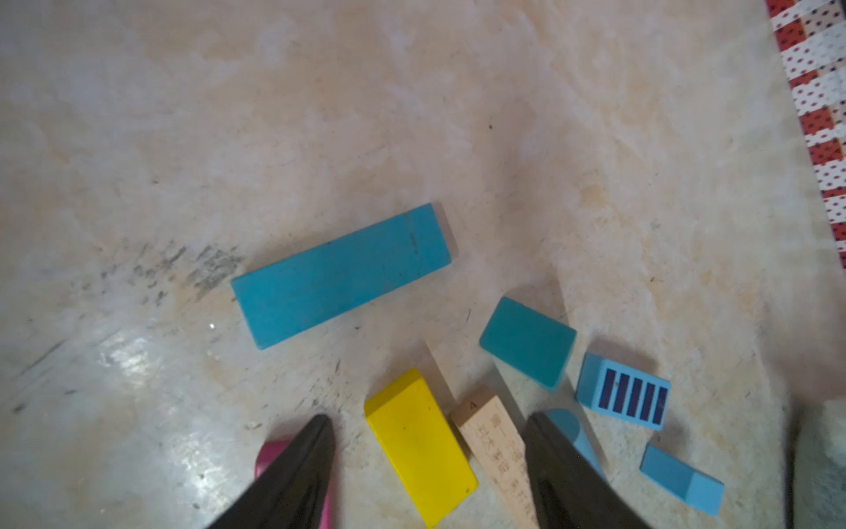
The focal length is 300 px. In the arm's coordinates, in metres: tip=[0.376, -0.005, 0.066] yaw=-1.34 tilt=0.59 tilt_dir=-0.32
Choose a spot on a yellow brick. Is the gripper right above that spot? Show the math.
Yellow brick: pixel (418, 447)
Spot straight below the gripper: (395, 381)
Error right in the image ≈ 0.009 m
Error up in the image ≈ -0.027 m
Image right, in the arm's axes = (cos(yaw), sin(yaw)) = (cos(-1.34), sin(-1.34)) = (0.229, -0.973)
Image up, in the arm's axes = (-sin(yaw), cos(yaw)) = (0.973, 0.229)
Move = error right × image right + error up × image up = 0.009 × (0.229, -0.973) + (-0.027) × (0.973, 0.229) = (-0.024, -0.015) m
New position = tip + move = (0.376, -0.005) + (-0.024, -0.015) = (0.352, -0.020) m
Distance to move = √((-0.024)² + (-0.015)²) = 0.028 m
Lined up (within 0.02 m)? 0.028 ≥ 0.02, so no
